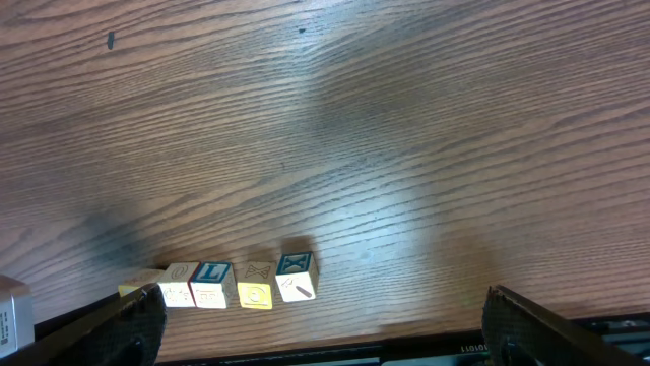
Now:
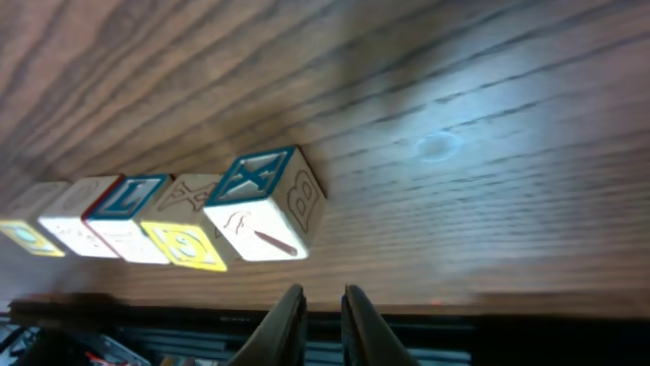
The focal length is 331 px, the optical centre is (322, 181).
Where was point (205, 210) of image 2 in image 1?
[275, 277]
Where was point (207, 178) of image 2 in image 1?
[264, 264]
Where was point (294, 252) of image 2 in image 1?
[310, 296]
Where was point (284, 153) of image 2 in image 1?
[307, 254]
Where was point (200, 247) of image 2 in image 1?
[263, 295]
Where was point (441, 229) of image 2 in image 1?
[366, 290]
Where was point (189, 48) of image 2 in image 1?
[278, 213]
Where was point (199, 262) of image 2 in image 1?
[258, 304]
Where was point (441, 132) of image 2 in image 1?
[366, 250]
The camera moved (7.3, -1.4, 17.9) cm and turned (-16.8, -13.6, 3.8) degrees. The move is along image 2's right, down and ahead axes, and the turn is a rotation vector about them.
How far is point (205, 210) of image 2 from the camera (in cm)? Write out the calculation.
Match in image 1: (275, 277)
Lens distortion: small
With the camera's turn undone = (275, 277) rotated by (16.8, 13.6, -3.8) degrees = (358, 177)
Shift in x = 358 − 205 = 153 px
Pixels from centre = 358 − 322 = 36 px
Depth = (focal length × move right − pixels from centre × move ahead) ÷ shift = (331 × 7.3 − 36 × 17.9) ÷ 153 = (2416.3 − 644.4) ÷ 153 = 1771.9 ÷ 153 = 11.6 cm
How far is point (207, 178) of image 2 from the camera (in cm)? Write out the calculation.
Match in image 1: (264, 264)
Lens distortion: small
With the camera's turn undone = (264, 264) rotated by (16.8, 13.6, -3.8) degrees = (346, 165)
Shift in x = 346 − 207 = 139 px
Pixels from centre = 346 − 322 = 24 px
Depth = (focal length × move right − pixels from centre × move ahead) ÷ shift = (331 × 7.3 − 24 × 17.9) ÷ 139 = (2416.3 − 429.6) ÷ 139 = 1986.7 ÷ 139 = 14.3 cm
